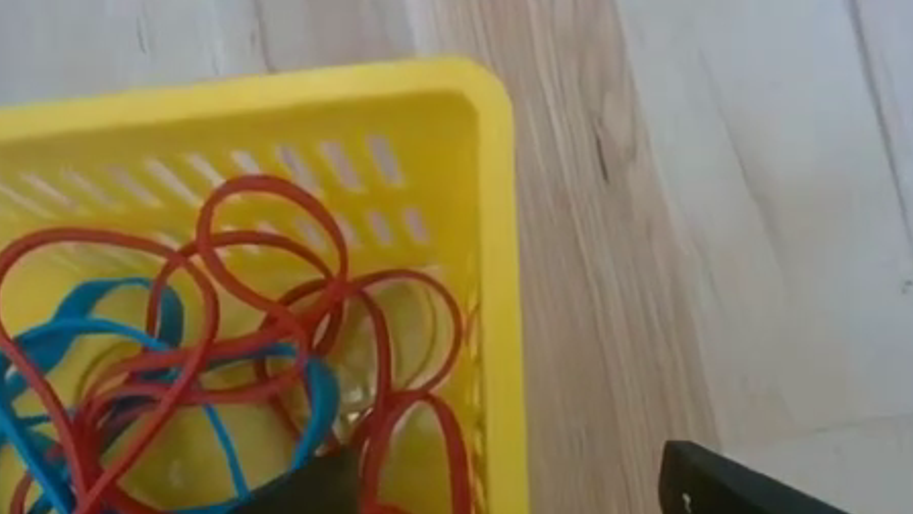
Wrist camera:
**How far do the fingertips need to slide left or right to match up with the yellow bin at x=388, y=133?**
Looks like 2.0 cm left.

